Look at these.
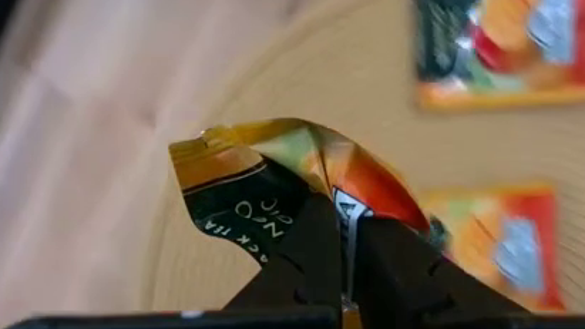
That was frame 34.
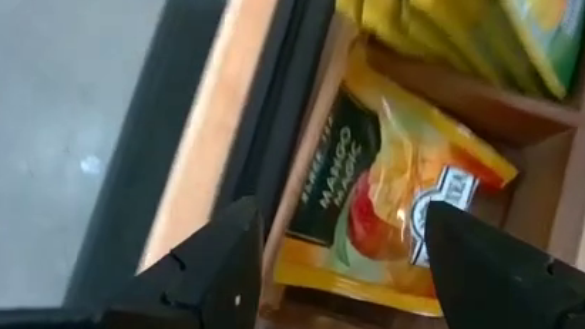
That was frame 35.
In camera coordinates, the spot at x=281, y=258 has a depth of 13.5 centimeters.
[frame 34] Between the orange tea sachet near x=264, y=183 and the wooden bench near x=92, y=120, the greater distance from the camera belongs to the wooden bench.
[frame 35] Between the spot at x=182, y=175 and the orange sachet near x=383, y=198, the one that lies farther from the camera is the spot at x=182, y=175.
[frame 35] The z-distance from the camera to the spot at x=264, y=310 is 13.5 centimeters.
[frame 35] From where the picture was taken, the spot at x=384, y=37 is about 11.6 centimeters away.
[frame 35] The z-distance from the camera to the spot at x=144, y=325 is 4.4 centimeters.
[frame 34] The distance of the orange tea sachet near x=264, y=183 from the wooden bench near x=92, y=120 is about 18.4 centimeters.
